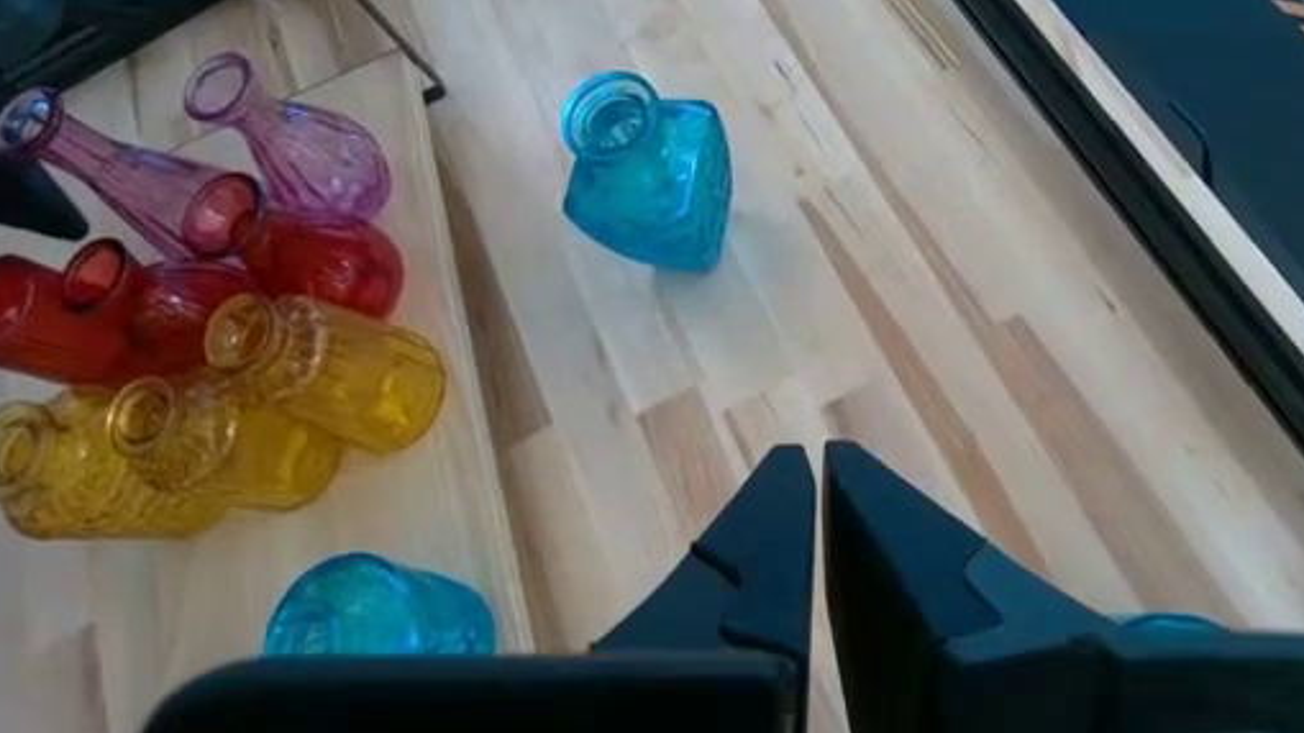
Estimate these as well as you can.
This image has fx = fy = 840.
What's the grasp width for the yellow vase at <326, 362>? It measures about 5.1 cm.
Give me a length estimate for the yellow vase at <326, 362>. around 11.0 cm
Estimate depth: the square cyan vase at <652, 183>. 38.5 cm from the camera.
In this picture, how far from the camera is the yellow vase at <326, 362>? About 36.4 cm from the camera.
